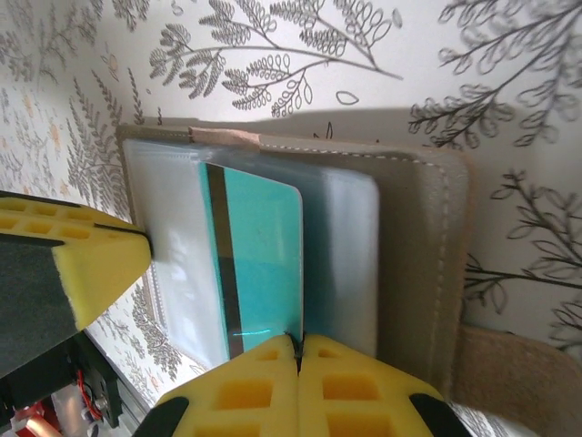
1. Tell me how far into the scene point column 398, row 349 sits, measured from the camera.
9.2 centimetres.
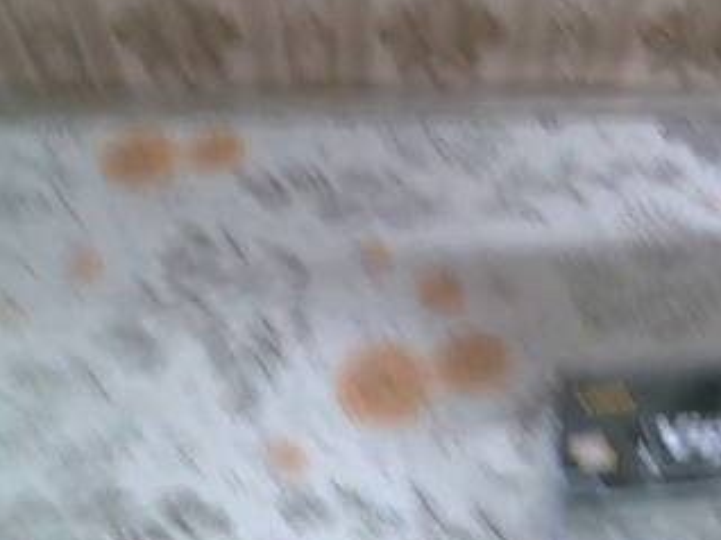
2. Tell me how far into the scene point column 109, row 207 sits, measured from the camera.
45.1 centimetres.
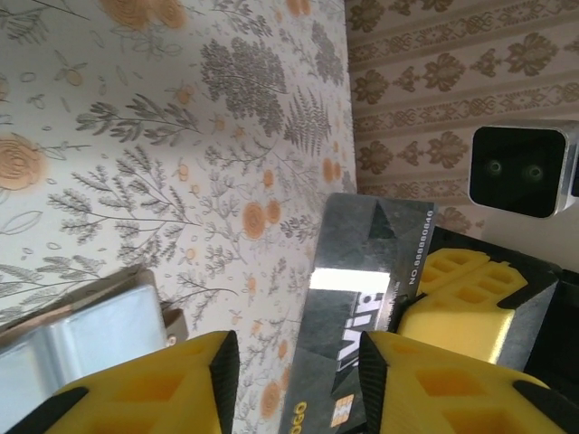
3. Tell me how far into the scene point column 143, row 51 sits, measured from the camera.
25.6 centimetres.
